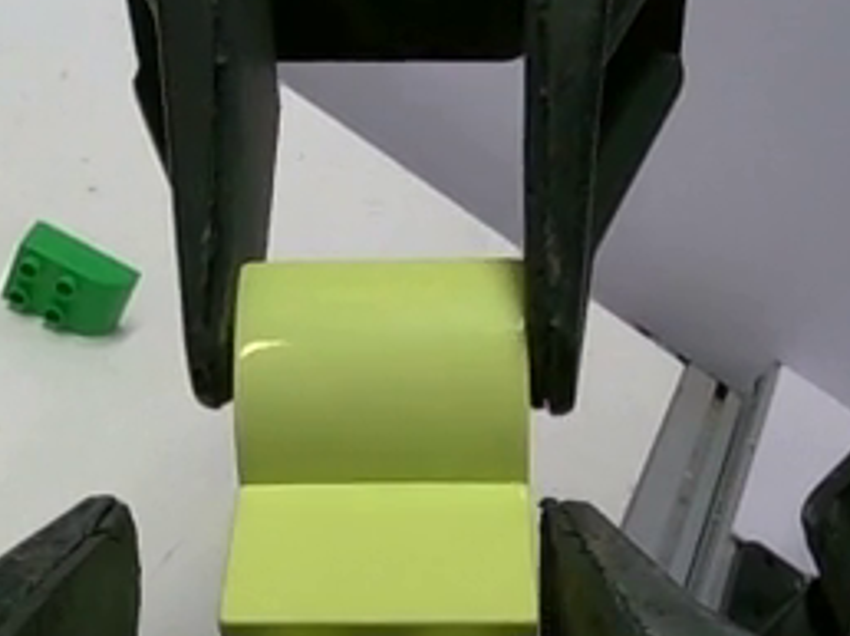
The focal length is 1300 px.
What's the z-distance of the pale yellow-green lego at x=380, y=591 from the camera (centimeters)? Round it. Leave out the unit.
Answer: 12
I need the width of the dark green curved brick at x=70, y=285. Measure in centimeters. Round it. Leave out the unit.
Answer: 5
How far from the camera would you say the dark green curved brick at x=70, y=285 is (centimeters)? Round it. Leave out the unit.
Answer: 53
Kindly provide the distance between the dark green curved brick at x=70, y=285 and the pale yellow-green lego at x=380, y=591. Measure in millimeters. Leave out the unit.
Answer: 427
